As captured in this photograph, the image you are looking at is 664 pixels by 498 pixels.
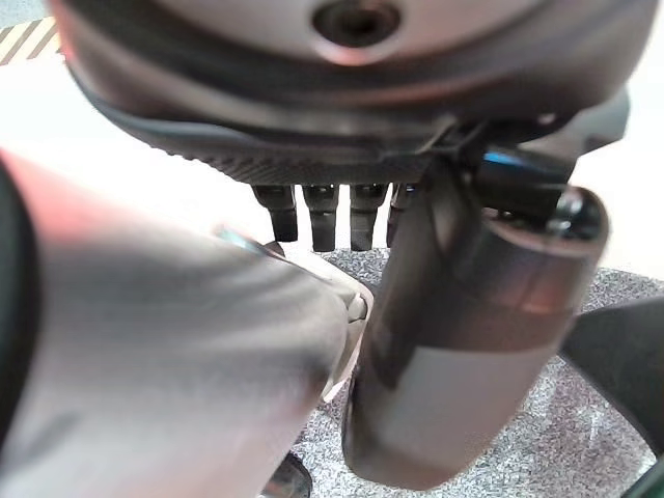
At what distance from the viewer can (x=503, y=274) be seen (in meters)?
0.055

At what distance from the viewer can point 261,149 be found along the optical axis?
0.061 m

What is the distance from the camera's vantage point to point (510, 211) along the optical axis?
0.057 metres

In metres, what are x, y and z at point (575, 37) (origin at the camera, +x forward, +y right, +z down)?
(0.040, 0.030, -0.030)

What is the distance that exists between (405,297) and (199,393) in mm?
47

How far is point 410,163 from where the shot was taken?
65 mm

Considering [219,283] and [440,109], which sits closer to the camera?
[440,109]

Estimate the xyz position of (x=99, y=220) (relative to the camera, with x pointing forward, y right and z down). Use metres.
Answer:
(0.056, -0.044, -0.008)

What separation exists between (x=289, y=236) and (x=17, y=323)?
4.64 inches

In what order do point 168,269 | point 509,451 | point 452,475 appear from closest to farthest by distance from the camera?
1. point 168,269
2. point 452,475
3. point 509,451

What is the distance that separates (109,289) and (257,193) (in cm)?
7.1

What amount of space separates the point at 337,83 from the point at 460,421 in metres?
0.076

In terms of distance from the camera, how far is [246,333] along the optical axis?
7.8cm

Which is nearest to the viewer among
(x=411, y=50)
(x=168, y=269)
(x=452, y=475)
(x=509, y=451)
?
(x=411, y=50)

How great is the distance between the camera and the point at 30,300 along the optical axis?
43 mm

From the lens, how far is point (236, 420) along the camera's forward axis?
0.073 meters

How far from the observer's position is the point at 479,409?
2.83 inches

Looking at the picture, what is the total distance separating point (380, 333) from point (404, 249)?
23mm

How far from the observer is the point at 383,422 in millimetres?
86

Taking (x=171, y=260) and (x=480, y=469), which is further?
(x=480, y=469)

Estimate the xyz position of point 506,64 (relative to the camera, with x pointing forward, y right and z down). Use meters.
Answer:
(0.044, 0.022, -0.029)

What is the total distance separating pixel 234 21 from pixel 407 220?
48mm

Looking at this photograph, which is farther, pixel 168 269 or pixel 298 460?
pixel 298 460
